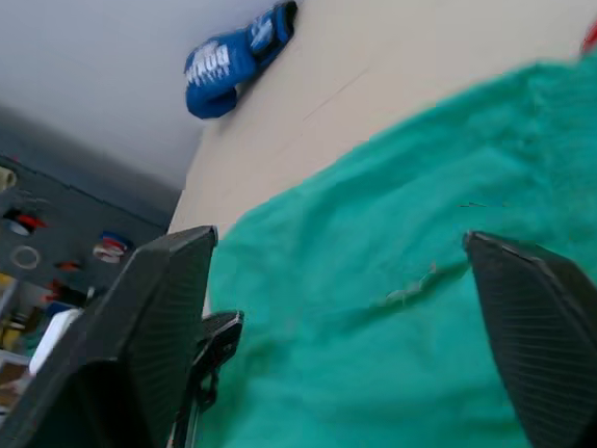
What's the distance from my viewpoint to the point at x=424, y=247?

8.8 in

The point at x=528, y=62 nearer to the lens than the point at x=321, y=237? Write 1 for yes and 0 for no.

1

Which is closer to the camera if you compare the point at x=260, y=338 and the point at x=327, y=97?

The point at x=260, y=338

